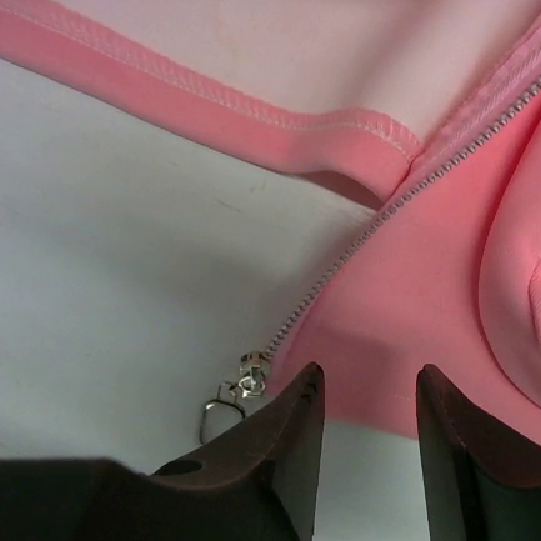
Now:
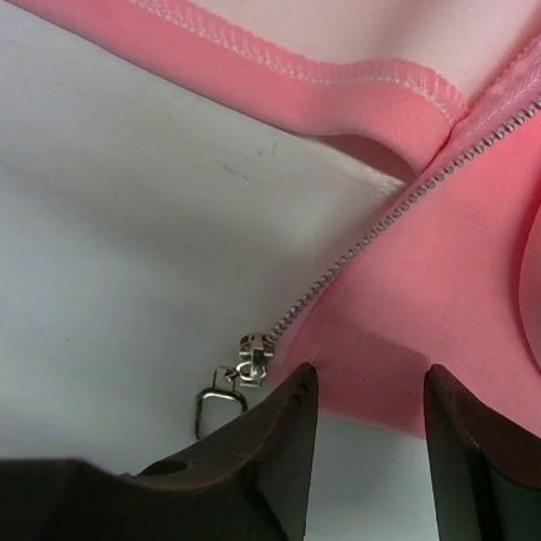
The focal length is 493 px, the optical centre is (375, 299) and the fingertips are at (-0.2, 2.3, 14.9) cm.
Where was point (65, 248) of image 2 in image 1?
[86, 276]
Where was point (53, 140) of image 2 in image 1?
[78, 187]
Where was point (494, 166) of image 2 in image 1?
[450, 192]
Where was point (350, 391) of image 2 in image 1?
[343, 394]
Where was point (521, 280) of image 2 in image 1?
[479, 288]
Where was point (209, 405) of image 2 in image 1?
[212, 414]
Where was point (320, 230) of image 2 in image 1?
[304, 254]
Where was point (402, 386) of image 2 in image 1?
[387, 389]
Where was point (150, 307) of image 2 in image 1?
[161, 328]
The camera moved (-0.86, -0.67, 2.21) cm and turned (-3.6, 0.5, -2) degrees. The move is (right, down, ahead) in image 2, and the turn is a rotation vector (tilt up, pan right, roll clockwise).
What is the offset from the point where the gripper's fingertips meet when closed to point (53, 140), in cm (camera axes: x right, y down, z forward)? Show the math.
In image 1: (78, 187)
Lens distortion: small
With the camera's turn undone = (78, 187) rotated by (3.6, -0.5, 2) degrees = (72, 143)
Shift in x = 72 - 53 = 19 px
Pixels from centre = 72 - 375 = -303 px
Depth = (focal length * move right - pixels from centre * move ahead) / shift = (493 * (-0.86) - (-303) * 2.21) / 19 = (-423.98 - (-669.63)) / 19 = 245.65 / 19 = 12.9 cm
Right of the camera ~ -8.6 cm
Down from the camera ~ -4.2 cm
Offset = (right, down, depth) - fingertips = (-8.6, -4.2, 12.9) - (-0.2, 2.3, 14.9) = (-8.4, -6.5, -2.0) cm
Would closing now pinch that exact spot? no
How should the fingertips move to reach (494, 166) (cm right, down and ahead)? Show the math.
In image 1: (450, 192)
Lens distortion: small
With the camera's turn undone = (450, 192) rotated by (3.6, -0.5, 2) degrees = (451, 162)
Shift in x = 451 - 494 = -43 px
Pixels from centre = 451 - 375 = 76 px
Depth = (focal length * move right - pixels from centre * move ahead) / shift = (493 * (-0.86) - 76 * 2.21) / (-43) = (-423.98 - 167.96) / (-43) = -591.94 / (-43) = 13.8 cm
Right of the camera = (x - centre x) * depth / focal length = (494 - 375) * 13.8 / 493 = 3.3 cm
Down from the camera = (y - centre y) * depth / focal length = (166 - 299) * 13.8 / 493 = -3.7 cm
Offset = (right, down, depth) - fingertips = (3.3, -3.7, 13.8) - (-0.2, 2.3, 14.9) = (3.5, -6.0, -1.1) cm
Would closing now pinch that exact spot? no
